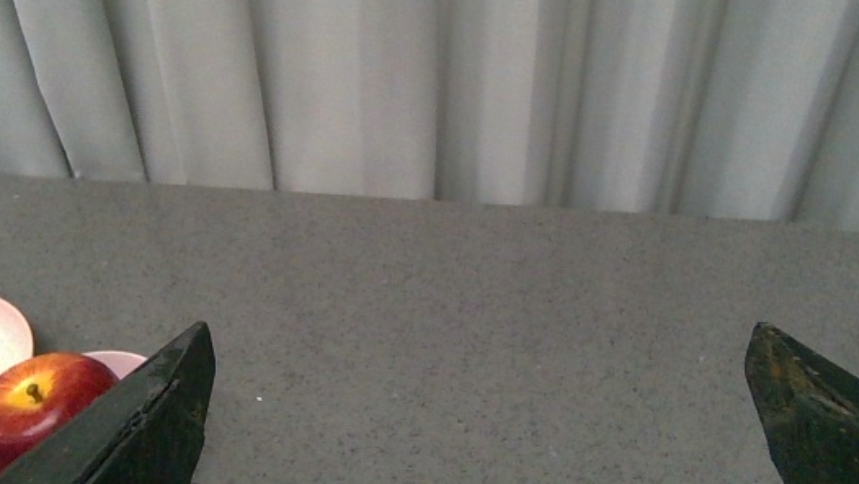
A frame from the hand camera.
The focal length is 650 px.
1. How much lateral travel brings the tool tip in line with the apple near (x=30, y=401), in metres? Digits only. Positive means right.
-0.215
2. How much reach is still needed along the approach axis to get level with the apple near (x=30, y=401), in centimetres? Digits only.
16.8
